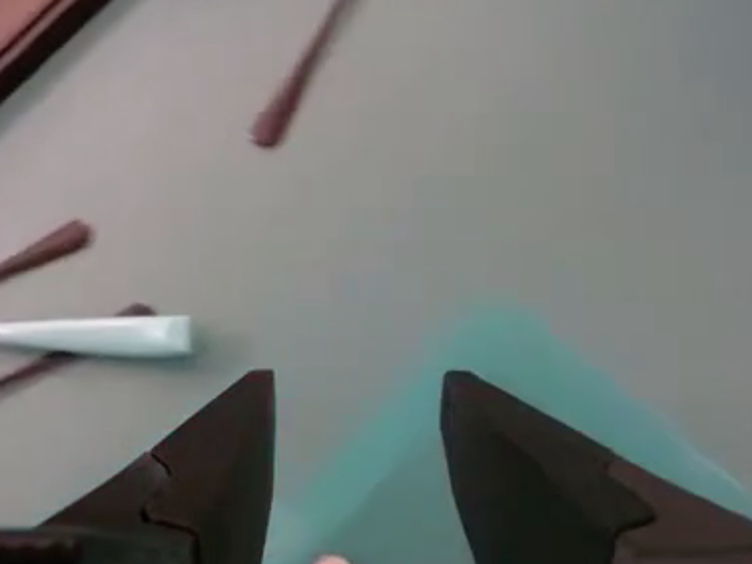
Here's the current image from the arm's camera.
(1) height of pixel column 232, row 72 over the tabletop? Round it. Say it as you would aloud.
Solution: zero centimetres
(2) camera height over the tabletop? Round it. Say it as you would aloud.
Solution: twenty-eight centimetres
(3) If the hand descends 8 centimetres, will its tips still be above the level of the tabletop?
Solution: yes
